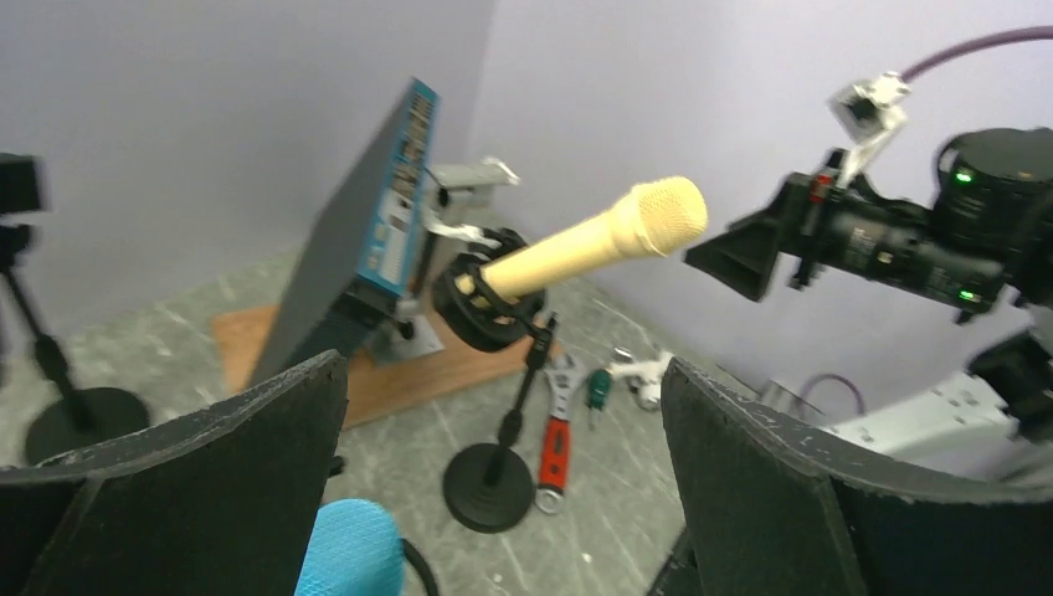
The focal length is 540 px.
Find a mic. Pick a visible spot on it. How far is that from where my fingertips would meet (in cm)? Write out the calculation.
Where the fingertips would meet: pixel (503, 364), depth ~ 14.9 cm
Mic: pixel (656, 220), depth ~ 33.0 cm
Ahead = object depth - fingertip depth = 33.0 - 14.9 = 18.1 cm
Right of the fingertips ~ 8.7 cm
Down from the fingertips ~ -6.7 cm
Straight-line distance = sqrt(ahead**2 + right**2 + down**2) = sqrt(18.1**2 + 8.7**2 + (-6.7)**2) = 21.2 cm
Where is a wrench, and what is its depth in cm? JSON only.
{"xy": [564, 371], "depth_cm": 78.1}
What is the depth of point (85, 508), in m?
0.061
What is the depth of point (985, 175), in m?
0.313
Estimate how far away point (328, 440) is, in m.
0.134
